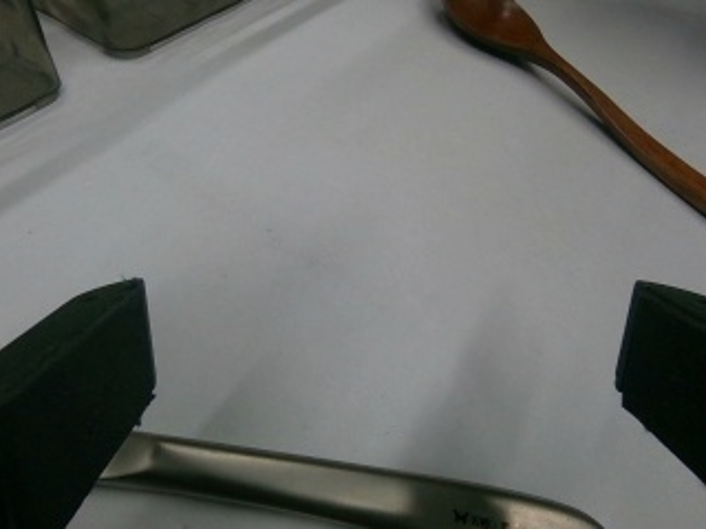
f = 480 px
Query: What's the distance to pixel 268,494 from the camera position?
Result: ~10 cm
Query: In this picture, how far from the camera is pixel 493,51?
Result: ~24 cm
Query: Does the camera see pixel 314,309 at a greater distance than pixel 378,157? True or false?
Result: false
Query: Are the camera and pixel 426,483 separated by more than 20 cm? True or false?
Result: false
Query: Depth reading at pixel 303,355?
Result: ~13 cm
